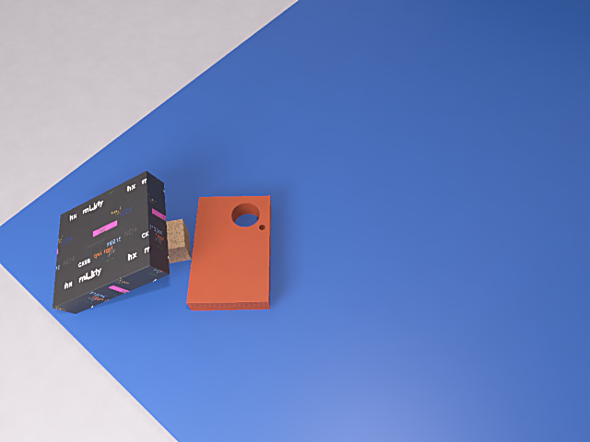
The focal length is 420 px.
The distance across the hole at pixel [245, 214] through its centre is 0.046 m.
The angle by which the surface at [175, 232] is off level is 0°.
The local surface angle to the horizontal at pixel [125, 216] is 25°.
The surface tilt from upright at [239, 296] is 90°.
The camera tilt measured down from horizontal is 59°.
